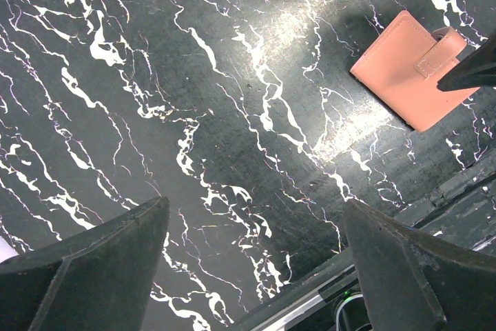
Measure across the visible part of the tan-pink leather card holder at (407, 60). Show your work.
Real size ≈ 10.9 cm
Opposite edges: (381, 33), (460, 102)
Apparent size = √((460 - 381)² + (102 - 33)²) = 105 px
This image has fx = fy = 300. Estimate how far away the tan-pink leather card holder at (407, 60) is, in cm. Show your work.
Distance from the camera = focal length · real size / apparent size = 300 · 10.9 / 105 = 31.1 cm
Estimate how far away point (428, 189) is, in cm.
35.5
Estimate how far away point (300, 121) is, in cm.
33.9
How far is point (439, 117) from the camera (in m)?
0.313
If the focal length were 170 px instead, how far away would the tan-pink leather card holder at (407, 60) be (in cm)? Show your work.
Distance from the camera = focal length · real size / apparent size = 170 · 10.9 / 105 = 17.6 cm
